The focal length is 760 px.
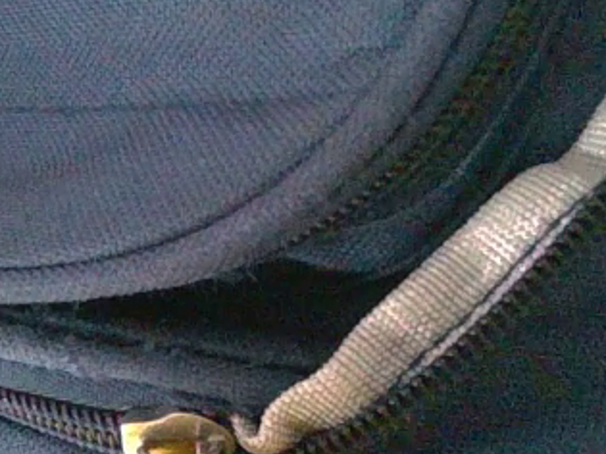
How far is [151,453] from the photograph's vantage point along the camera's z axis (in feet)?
0.289

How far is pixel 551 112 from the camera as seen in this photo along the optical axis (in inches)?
3.93

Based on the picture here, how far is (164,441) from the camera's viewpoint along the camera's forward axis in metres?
0.089

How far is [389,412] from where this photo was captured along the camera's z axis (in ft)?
0.280
